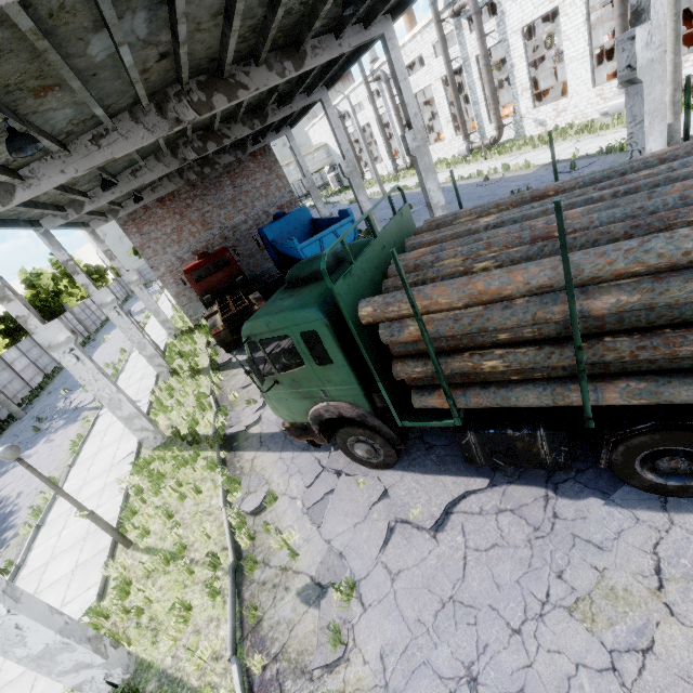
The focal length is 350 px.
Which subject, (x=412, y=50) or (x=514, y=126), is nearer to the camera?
(x=514, y=126)

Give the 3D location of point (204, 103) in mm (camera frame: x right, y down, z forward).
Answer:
(-3846, -6566, 9359)

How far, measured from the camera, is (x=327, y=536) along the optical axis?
611 centimetres

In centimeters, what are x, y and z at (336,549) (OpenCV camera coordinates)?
(-17, 342, 584)

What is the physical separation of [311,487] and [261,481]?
151 centimetres

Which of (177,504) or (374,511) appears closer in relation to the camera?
(374,511)

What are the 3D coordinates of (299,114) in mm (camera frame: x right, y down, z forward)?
(-2685, -13239, 19750)

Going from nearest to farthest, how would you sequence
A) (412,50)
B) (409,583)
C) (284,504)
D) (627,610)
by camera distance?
(627,610) < (409,583) < (284,504) < (412,50)

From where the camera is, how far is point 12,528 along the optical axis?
1125cm

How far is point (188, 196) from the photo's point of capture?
21547 millimetres

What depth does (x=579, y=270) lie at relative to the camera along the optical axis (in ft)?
10.00

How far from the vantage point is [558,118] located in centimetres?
2525

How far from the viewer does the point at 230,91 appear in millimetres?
9492

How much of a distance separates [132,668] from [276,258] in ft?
58.6

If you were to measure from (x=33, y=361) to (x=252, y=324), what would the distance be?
1425 inches

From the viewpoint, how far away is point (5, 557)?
32.9 feet

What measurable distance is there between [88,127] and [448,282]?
10029 millimetres

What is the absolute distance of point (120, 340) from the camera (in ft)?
104

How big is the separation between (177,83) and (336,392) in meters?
9.31

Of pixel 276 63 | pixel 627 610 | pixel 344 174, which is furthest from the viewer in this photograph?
pixel 344 174

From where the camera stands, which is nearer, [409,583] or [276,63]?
[409,583]

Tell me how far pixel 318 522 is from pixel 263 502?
4.63 ft

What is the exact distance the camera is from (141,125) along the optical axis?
29.5ft
